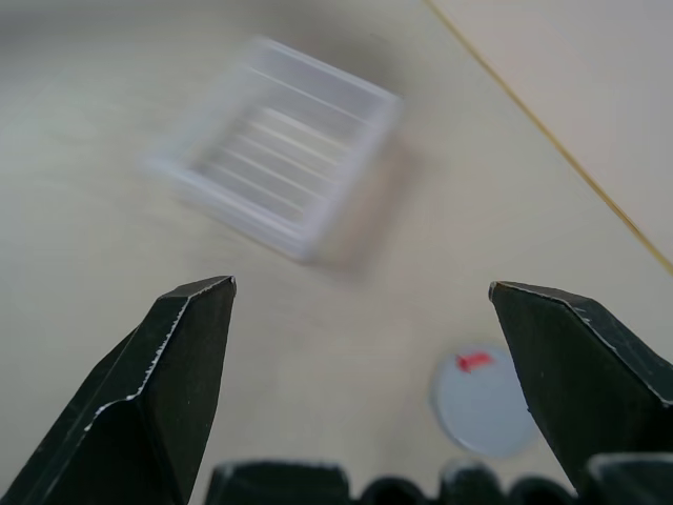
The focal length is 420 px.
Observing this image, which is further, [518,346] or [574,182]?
[574,182]

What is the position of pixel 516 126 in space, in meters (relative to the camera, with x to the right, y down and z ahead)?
(0.128, -0.087, 0.286)

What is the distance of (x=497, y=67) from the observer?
0.311 metres

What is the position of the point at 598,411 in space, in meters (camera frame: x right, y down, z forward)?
(0.043, 0.026, 0.067)

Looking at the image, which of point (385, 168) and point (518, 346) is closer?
point (518, 346)

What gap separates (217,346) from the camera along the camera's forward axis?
9.0 centimetres

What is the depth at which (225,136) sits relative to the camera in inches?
10.28

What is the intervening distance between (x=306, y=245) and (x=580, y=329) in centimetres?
16.0

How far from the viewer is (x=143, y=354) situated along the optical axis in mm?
64

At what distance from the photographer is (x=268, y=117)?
26.9cm

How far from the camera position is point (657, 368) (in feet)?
0.202

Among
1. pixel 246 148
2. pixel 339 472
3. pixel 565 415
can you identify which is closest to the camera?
pixel 339 472

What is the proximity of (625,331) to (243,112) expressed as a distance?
0.249 metres

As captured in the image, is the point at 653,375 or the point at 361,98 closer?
the point at 653,375

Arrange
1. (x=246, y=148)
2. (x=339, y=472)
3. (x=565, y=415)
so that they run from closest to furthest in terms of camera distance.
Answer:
(x=339, y=472) < (x=565, y=415) < (x=246, y=148)

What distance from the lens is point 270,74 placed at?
27.9 centimetres

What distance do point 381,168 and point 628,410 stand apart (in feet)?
0.698

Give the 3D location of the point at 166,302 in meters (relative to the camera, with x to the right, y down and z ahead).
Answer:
(-0.030, 0.009, 0.075)

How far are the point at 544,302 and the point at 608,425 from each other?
2.4 cm

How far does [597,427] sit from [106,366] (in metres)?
0.079

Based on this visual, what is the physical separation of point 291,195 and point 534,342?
7.25 inches

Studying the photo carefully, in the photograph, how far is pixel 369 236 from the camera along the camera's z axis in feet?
0.779

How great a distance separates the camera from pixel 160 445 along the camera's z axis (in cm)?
6.2
